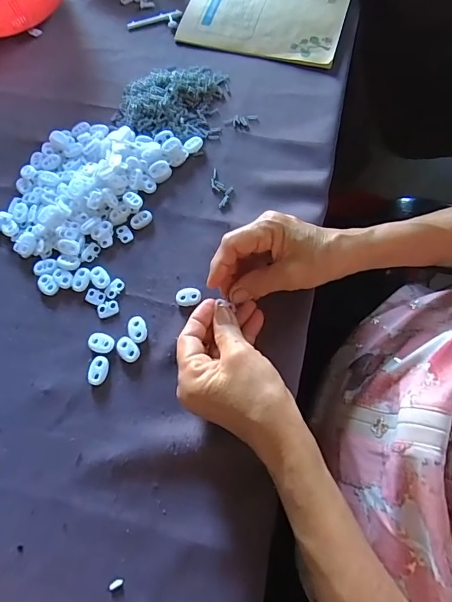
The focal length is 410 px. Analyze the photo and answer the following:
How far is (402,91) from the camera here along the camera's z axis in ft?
2.108

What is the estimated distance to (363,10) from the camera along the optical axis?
19.80 inches

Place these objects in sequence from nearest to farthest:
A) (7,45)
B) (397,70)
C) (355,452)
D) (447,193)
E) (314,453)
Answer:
(314,453) < (355,452) < (7,45) < (397,70) < (447,193)

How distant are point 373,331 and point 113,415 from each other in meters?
0.245

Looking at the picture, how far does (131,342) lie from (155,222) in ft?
0.387

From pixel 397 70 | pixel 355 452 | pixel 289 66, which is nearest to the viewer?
pixel 355 452

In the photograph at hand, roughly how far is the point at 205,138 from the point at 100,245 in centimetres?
16.3

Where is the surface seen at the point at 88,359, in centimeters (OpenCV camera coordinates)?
(-11.8, 4.2, 37.8)

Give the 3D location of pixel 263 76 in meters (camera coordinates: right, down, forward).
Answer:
(0.046, -0.276, 0.447)

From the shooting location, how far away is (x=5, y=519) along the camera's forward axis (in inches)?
14.04

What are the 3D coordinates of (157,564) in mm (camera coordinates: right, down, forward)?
(-46, 172, 337)

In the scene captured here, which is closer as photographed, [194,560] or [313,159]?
[194,560]

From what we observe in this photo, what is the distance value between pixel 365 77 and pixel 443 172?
1.258ft

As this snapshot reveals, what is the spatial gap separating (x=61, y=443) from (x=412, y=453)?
0.854 feet

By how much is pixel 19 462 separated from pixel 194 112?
0.370 m

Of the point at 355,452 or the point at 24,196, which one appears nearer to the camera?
the point at 355,452

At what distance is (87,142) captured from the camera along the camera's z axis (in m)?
0.433

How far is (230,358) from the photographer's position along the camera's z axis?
305 millimetres

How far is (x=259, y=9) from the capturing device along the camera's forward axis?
0.468m

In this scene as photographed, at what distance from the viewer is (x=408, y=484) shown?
287 millimetres

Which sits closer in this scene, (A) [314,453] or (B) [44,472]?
(A) [314,453]

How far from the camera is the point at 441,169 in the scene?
0.894 metres

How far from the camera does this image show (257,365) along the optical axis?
0.304 metres
